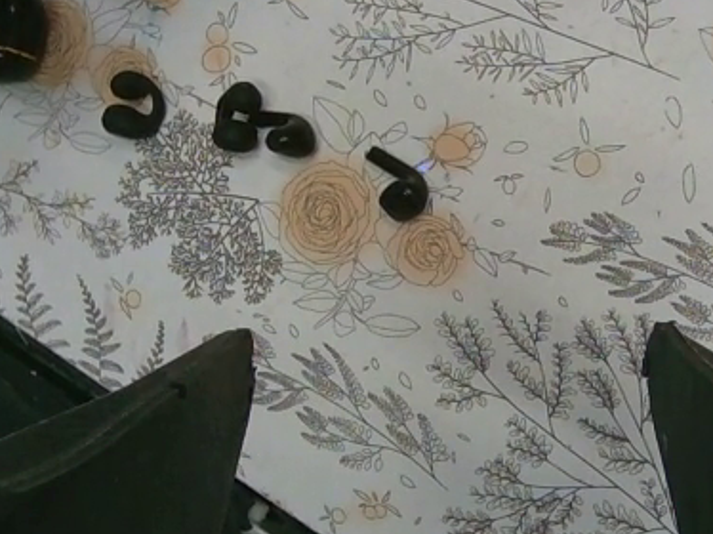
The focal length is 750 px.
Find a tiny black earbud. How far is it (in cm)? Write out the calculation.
Location: (237, 109)
Opposite edges: (232, 152), (242, 82)
Size in pixels = √((242 − 232)² + (152 − 82)²) = 71 px
Real size ≈ 2.6 cm
Depth = focal length × real size ÷ size in pixels = 750 × 2.6 ÷ 71 = 27.5 cm
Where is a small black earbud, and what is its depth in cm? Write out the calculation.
Location: (407, 195)
Opposite edges: (392, 155), (410, 218)
Size in pixels = √((410 − 392)² + (218 − 155)²) = 66 px
Real size ≈ 2.4 cm
Depth = focal length × real size ÷ size in pixels = 750 × 2.4 ÷ 66 = 27.3 cm
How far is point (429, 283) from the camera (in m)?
0.273
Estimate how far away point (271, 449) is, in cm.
28.6
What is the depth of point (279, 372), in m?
0.286
